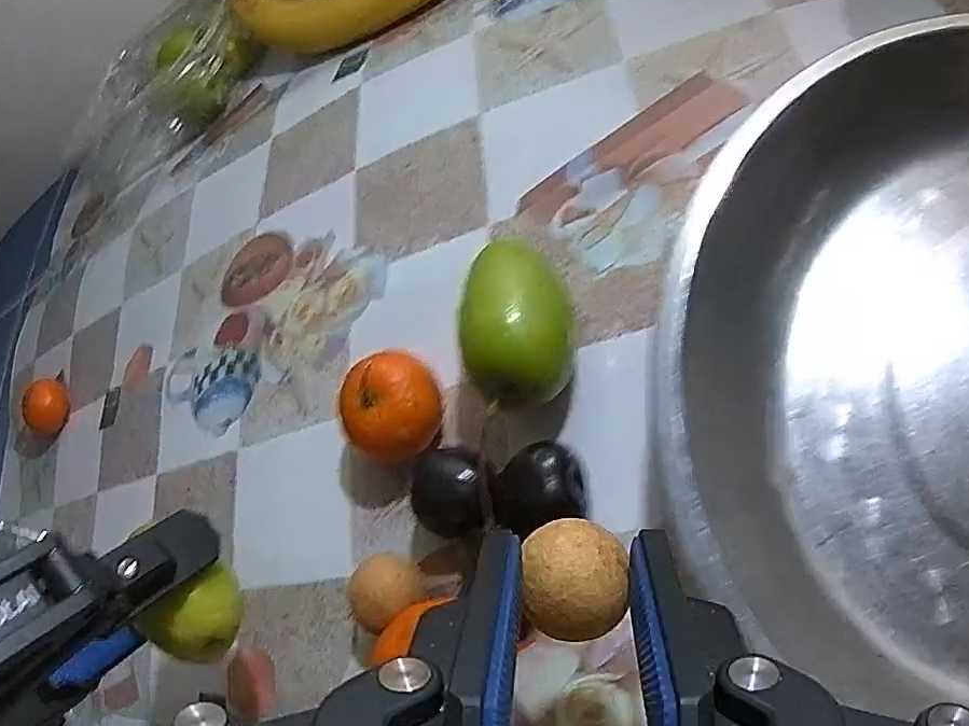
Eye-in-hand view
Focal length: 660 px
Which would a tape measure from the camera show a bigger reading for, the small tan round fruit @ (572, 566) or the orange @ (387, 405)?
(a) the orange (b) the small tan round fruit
(a) the orange
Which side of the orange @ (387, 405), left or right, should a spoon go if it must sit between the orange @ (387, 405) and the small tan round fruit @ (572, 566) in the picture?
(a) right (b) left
(a) right
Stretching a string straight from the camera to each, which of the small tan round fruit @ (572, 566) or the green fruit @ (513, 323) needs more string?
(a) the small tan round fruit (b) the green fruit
(b) the green fruit
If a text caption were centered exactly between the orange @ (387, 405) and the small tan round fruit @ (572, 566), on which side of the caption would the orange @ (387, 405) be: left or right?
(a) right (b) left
(b) left
